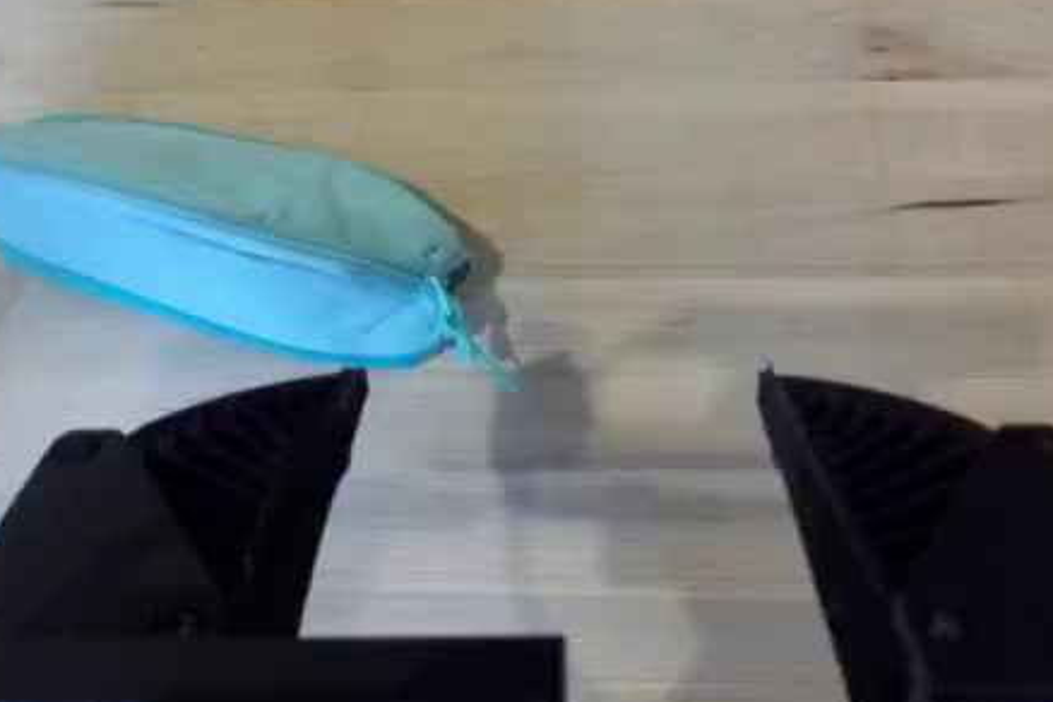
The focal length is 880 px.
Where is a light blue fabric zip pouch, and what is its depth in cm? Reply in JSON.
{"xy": [246, 236], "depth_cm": 32.5}
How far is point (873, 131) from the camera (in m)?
0.407
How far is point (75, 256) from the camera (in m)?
0.376
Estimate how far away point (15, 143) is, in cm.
33.7
